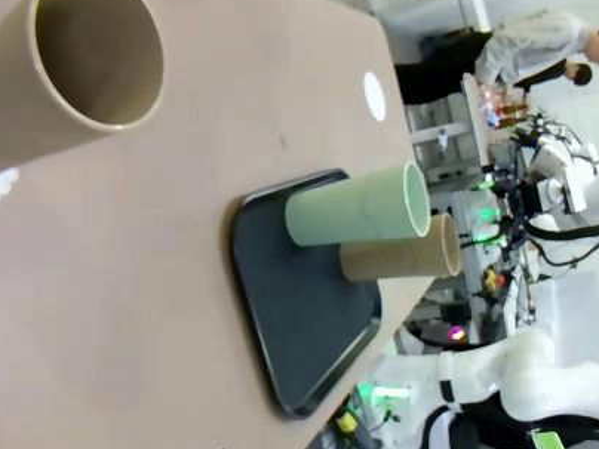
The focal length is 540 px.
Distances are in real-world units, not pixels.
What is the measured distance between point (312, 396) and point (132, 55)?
476 millimetres

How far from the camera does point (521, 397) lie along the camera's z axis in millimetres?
936

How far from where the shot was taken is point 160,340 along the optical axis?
44.6 centimetres

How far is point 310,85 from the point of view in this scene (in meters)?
0.782

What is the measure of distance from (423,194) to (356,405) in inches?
22.77

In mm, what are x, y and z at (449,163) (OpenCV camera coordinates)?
(1022, -424, 3584)

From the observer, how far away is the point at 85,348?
0.376 metres

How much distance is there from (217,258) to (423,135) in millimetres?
2017

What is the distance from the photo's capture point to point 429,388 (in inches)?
41.63

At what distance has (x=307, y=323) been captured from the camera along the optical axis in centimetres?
65.8

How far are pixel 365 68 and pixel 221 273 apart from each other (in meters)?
0.622

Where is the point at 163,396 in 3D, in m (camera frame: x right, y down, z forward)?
(-0.117, 0.144, 0.434)

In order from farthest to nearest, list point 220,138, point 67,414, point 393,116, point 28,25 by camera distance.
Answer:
point 393,116 > point 220,138 > point 67,414 > point 28,25

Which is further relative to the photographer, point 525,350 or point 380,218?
point 525,350

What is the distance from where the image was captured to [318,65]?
2.672 feet

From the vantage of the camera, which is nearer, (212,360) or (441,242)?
(212,360)

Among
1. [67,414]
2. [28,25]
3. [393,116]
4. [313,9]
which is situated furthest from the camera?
[393,116]

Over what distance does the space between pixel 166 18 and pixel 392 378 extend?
86.2cm

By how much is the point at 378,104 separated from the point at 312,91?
0.296 m

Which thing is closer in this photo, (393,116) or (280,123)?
(280,123)

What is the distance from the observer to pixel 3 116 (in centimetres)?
22.3

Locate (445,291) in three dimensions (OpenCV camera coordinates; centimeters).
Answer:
(82.7, 37.6, 297.4)

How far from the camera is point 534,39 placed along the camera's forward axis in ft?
7.406
